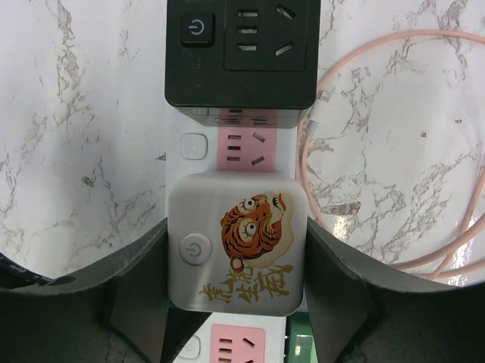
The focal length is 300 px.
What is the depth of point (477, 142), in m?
0.19
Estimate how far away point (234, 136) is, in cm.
17.3
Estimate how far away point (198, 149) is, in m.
0.18
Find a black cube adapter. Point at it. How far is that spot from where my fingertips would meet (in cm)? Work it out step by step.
Where the fingertips would meet: at (237, 223), depth ~ 14.9 cm
Black cube adapter: at (241, 66), depth ~ 11.3 cm
Forward = object depth - fingertip depth = 11.3 - 14.9 = -3.6 cm
Right of the fingertips ~ 0.2 cm
Down from the fingertips ~ -6.5 cm
Distance = sqrt(forward**2 + right**2 + down**2) = sqrt((-3.6)**2 + 0.2**2 + (-6.5)**2) = 7.4 cm
